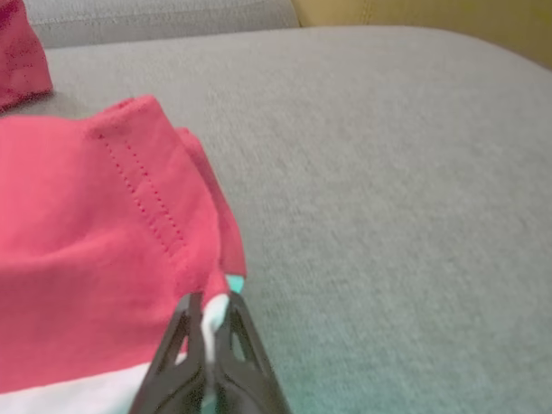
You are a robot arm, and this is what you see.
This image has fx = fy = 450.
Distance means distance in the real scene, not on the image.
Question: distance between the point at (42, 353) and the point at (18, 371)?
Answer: 0.7 centimetres

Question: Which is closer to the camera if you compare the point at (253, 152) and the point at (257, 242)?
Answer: the point at (257, 242)

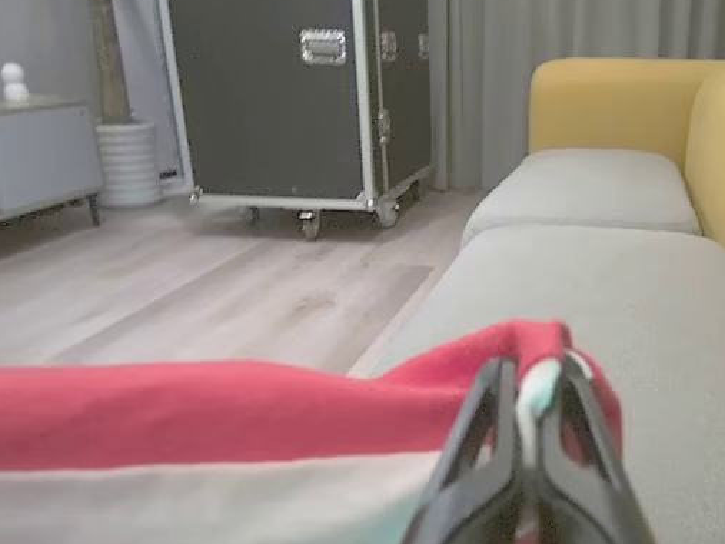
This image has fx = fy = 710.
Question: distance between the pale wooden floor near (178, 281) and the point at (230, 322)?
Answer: 43.8 centimetres

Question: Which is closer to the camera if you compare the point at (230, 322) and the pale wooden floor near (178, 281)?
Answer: the point at (230, 322)

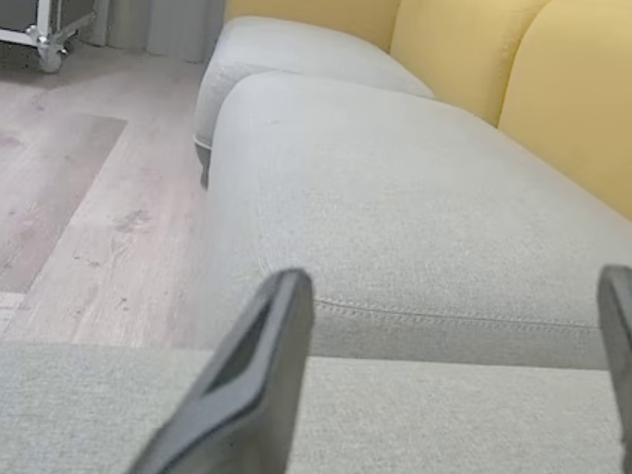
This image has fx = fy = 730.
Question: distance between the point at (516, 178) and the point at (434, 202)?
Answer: 23.4 centimetres

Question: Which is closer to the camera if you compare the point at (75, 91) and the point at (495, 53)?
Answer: the point at (495, 53)

